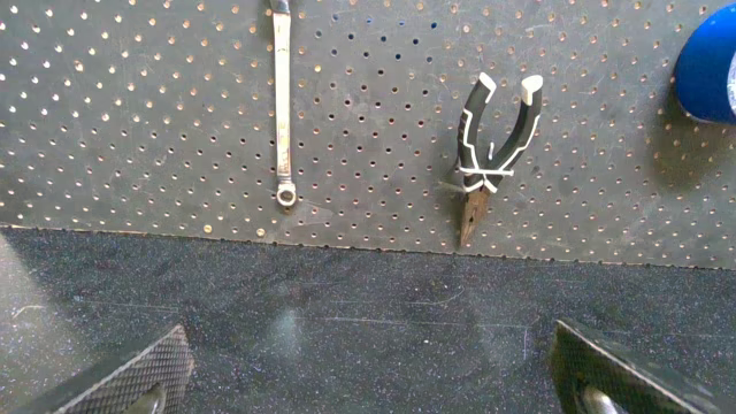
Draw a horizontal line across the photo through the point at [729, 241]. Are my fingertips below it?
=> Yes.
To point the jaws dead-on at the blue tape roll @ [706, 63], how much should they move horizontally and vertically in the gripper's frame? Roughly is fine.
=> Right: 251 mm; up: 46 mm.
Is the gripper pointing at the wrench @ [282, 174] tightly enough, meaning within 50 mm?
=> No.
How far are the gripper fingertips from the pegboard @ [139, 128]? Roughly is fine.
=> Approx. 319 mm.
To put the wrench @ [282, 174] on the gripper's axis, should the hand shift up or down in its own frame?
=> Down.
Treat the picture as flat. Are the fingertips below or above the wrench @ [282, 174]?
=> Below.
